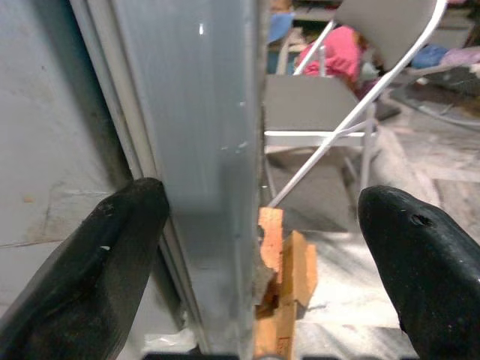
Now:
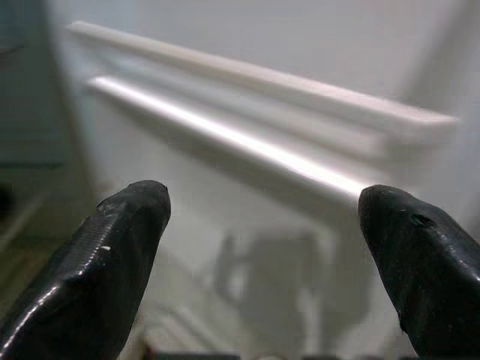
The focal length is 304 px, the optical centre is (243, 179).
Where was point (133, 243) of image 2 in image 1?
on the gripper
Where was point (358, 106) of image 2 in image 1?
out of view
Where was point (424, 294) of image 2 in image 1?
on the gripper
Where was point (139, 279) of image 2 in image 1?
on the gripper
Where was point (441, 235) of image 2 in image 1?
on the gripper
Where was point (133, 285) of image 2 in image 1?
on the gripper
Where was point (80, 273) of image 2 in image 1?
on the gripper
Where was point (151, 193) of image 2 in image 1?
on the gripper
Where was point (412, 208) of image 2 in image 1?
on the gripper
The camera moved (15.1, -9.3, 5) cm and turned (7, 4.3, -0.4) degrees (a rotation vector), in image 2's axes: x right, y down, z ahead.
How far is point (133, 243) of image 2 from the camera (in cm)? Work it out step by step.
Same point in image 1: it moves with the camera, so can't triangulate
Depth ≈ 7.1 cm
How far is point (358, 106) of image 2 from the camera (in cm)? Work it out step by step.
Same point in image 1: out of view, so can't triangulate
Depth ≈ 13.5 cm
